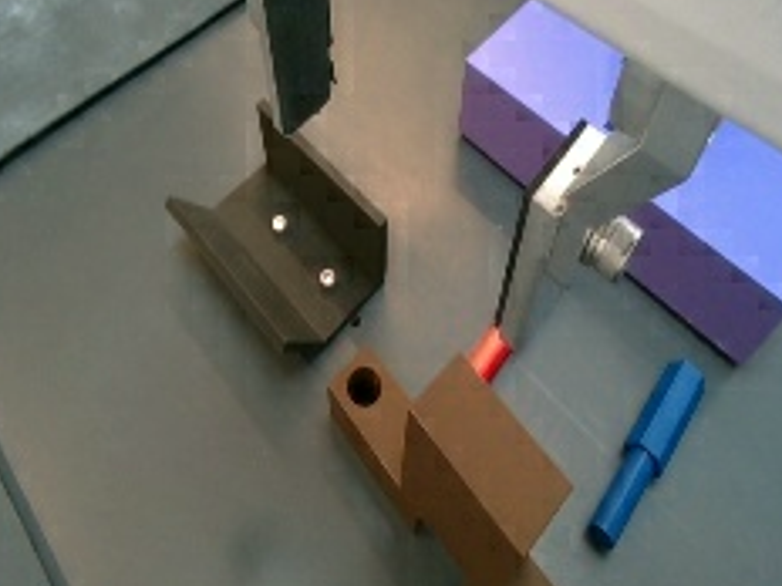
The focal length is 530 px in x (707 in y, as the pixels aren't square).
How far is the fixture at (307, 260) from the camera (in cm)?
36.8
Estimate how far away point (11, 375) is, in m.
0.330
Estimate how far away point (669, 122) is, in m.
0.083
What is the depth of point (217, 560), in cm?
28.3
